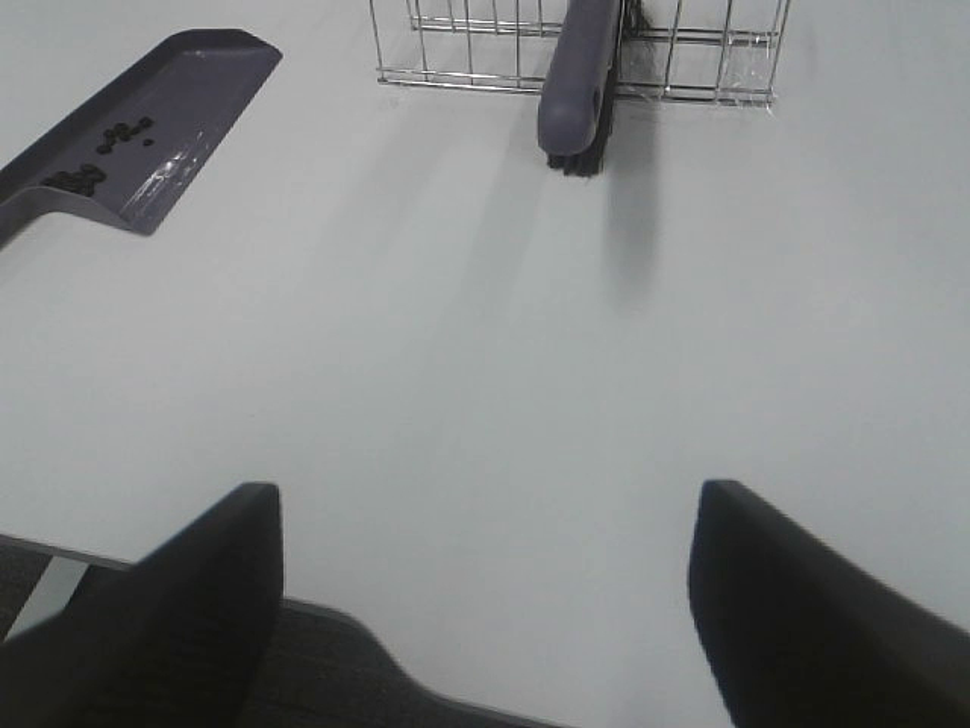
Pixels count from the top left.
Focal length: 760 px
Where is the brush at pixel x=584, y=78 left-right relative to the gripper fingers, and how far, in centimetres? 5.1 centimetres to the right.
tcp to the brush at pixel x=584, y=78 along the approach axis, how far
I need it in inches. The brush at pixel x=584, y=78: 10.5 inches.
